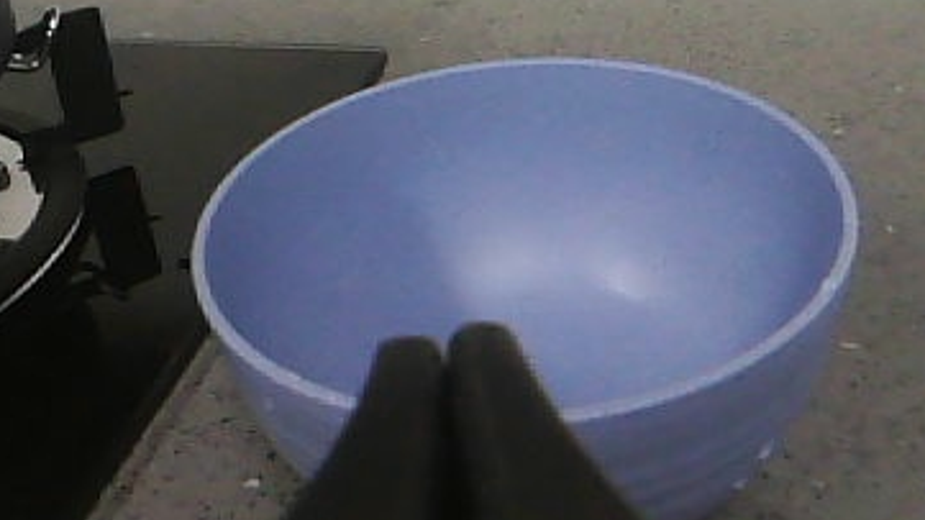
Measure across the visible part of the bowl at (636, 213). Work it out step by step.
Physical size ≈ 14.0 cm
Edge pixels: (200, 223), (834, 328)
Size in pixels = √((834 - 200)² + (328 - 223)²) = 643 px
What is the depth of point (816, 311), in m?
0.236
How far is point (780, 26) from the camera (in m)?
0.521
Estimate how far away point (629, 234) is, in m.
0.354
